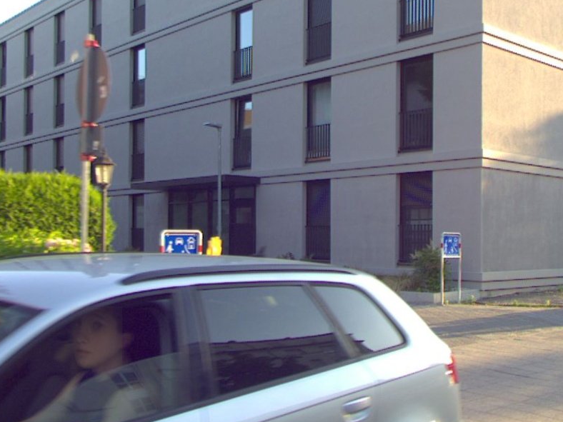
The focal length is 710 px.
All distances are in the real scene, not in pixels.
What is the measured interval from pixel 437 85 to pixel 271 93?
20.1ft

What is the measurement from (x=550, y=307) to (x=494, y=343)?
15.6 feet

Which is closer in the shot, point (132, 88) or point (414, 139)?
point (414, 139)

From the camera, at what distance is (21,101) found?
36.3m

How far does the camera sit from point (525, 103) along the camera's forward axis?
18.6 m

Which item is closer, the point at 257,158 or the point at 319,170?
the point at 319,170

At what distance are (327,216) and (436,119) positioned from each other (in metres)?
4.51

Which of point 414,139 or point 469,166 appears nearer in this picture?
point 469,166

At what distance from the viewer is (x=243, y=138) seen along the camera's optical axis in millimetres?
23713

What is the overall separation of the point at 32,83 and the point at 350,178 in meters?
21.6

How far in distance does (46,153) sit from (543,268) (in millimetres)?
24269

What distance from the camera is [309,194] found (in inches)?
847

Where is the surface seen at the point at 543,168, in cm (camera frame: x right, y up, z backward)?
(682, 107, -1906)

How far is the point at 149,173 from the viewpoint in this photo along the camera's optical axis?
90.5 ft

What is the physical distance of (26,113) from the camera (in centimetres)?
3628

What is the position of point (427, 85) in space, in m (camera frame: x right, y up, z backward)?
(4.54, 3.78, -22.65)

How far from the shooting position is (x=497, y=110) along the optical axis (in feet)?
58.1

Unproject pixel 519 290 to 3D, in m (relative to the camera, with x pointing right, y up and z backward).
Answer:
(5.85, -1.92, -17.92)

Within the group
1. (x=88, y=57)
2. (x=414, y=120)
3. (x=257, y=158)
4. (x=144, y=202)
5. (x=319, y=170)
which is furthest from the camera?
(x=144, y=202)

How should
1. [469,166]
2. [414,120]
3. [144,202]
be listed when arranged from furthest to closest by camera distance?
[144,202]
[414,120]
[469,166]

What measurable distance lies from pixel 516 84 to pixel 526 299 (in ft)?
17.9

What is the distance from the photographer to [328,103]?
21530 mm

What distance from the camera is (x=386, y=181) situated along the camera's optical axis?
19295 millimetres
